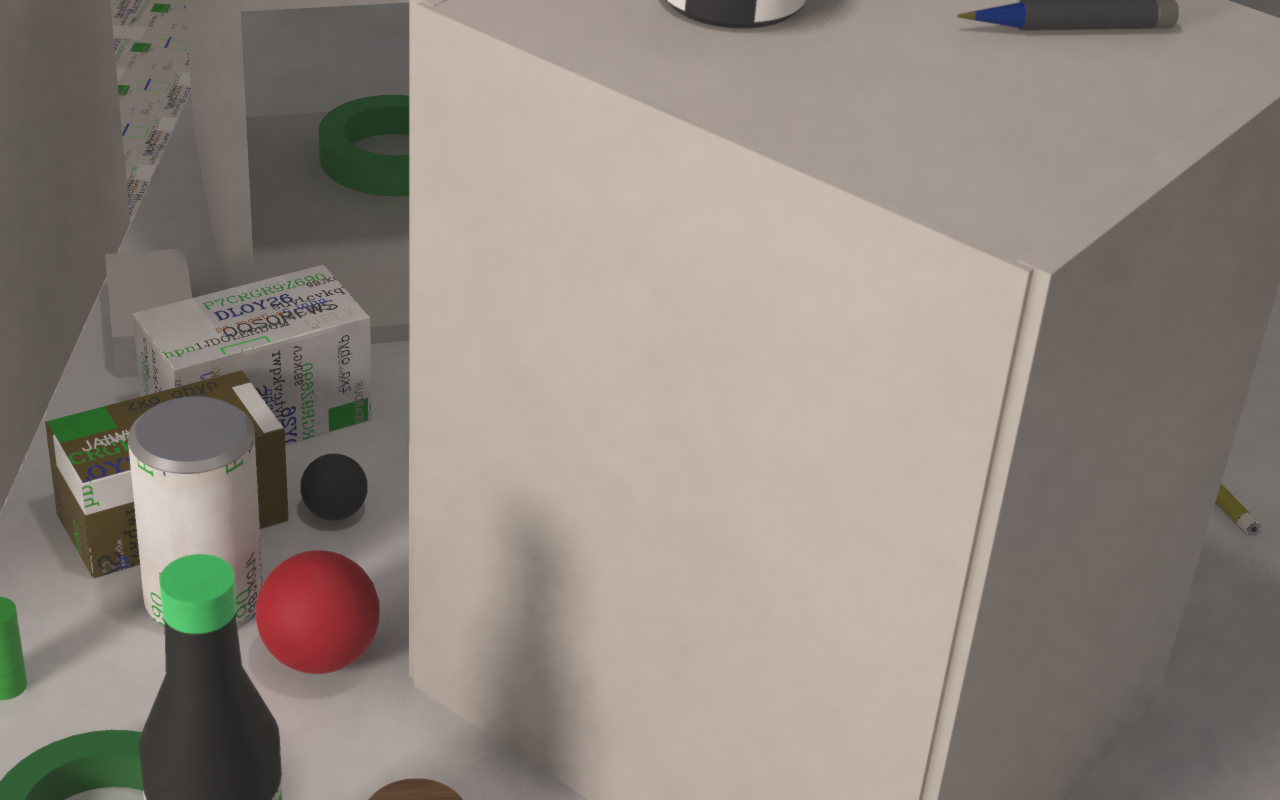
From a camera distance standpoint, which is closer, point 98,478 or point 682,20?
point 682,20

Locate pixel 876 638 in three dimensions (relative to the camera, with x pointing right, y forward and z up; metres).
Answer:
(0.101, 0.880, -0.101)

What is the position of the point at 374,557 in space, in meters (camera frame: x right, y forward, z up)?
(-0.156, 1.213, -0.092)

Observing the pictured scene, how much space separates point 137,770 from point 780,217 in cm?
46.7

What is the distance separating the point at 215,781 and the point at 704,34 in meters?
0.379

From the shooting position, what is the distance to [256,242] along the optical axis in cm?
145.7

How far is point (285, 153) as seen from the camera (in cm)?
156.0

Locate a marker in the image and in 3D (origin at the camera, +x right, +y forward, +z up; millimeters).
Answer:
(1080,14), at (193, 905, 169)

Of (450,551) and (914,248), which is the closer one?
(914,248)

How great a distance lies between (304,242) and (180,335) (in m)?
0.232

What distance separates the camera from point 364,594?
110.7 centimetres

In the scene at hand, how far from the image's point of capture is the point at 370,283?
1.424 m

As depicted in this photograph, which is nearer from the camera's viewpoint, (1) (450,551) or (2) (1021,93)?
(2) (1021,93)

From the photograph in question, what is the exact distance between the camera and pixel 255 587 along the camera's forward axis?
115.4 centimetres

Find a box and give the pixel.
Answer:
(272, 345)

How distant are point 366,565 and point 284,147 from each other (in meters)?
0.475

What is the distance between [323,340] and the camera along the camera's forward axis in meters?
1.264

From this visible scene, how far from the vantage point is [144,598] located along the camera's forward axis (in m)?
1.155

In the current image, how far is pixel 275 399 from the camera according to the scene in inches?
49.95
